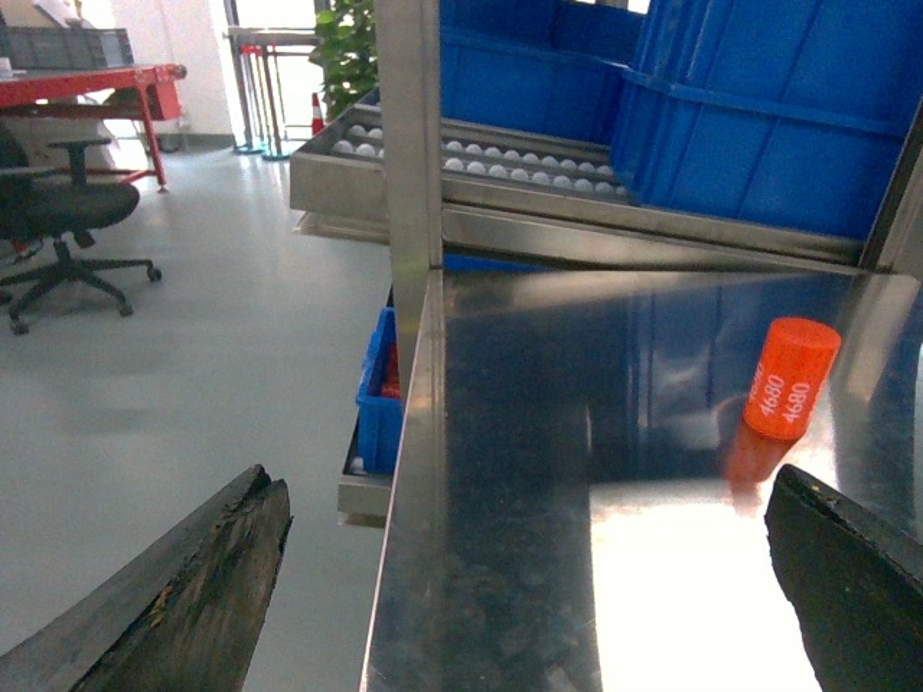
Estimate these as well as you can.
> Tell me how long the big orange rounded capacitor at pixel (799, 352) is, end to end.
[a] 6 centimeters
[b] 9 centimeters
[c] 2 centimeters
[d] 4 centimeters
[b] 9 centimeters
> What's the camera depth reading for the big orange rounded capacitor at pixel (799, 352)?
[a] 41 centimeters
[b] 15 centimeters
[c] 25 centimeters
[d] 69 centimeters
[a] 41 centimeters
